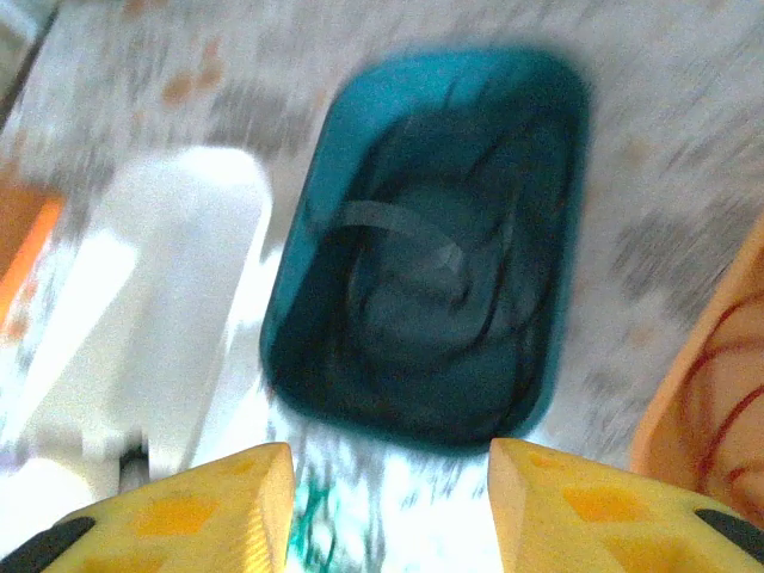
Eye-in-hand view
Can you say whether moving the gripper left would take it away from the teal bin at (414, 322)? yes
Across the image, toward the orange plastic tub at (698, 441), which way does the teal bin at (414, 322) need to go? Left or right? right
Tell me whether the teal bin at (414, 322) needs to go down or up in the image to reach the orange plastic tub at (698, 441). down
